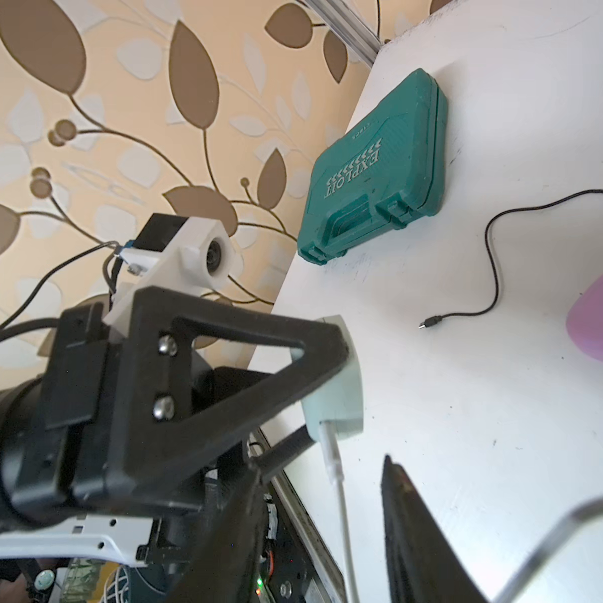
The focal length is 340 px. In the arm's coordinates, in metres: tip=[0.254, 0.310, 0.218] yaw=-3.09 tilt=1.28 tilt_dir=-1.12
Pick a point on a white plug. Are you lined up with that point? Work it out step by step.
White plug: at (330, 450)
Going straight down, the gripper lands at: (598, 525)
Offset right in the picture ≈ -0.024 m
Offset up in the picture ≈ 0.016 m
Picture right, in the arm's axes = (cos(yaw), sin(yaw)) = (cos(-3.09), sin(-3.09)) = (-0.999, -0.052)
Picture up, in the arm's axes = (-sin(yaw), cos(yaw)) = (0.052, -0.999)
Move = offset right × picture right + offset up × picture up = -0.024 × (-0.999, -0.052) + 0.016 × (0.052, -0.999) = (0.025, -0.015) m
Goal = tip + move = (0.254, 0.310) + (0.025, -0.015) = (0.279, 0.295) m
Length of the move = √(0.025² + (-0.015)²) = 0.029 m
Lined up (within 0.02 m)? 0.029 ≥ 0.02, so no
